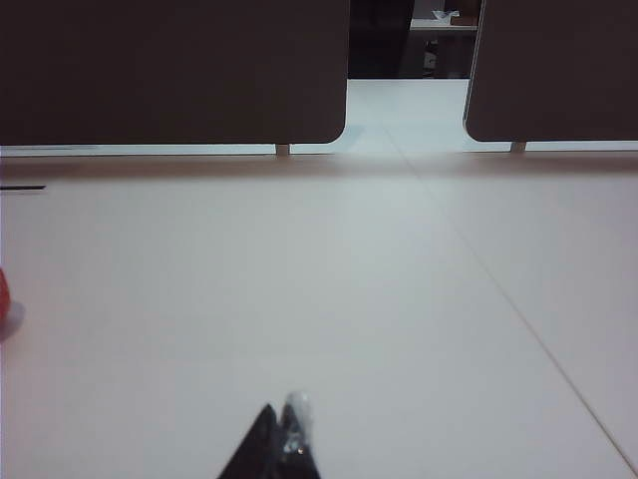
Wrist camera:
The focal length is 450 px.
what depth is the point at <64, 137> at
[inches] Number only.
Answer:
27.7
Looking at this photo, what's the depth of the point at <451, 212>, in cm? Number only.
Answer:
57.1
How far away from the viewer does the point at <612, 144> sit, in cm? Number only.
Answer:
85.1
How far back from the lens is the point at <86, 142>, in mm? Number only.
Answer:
711
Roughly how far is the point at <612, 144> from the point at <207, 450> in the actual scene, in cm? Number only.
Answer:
89.3
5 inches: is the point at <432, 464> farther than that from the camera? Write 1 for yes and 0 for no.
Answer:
1
